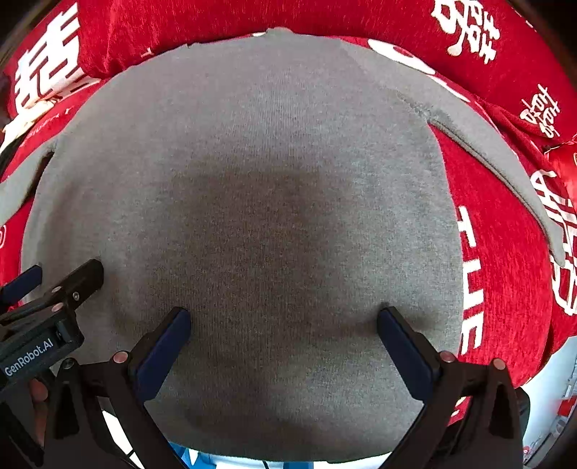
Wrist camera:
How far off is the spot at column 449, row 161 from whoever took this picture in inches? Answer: 5.6 inches
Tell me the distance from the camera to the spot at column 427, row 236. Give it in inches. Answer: 4.8 inches
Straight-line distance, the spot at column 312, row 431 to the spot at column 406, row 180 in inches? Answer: 6.8 inches
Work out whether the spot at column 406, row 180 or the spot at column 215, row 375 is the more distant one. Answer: The spot at column 406, row 180
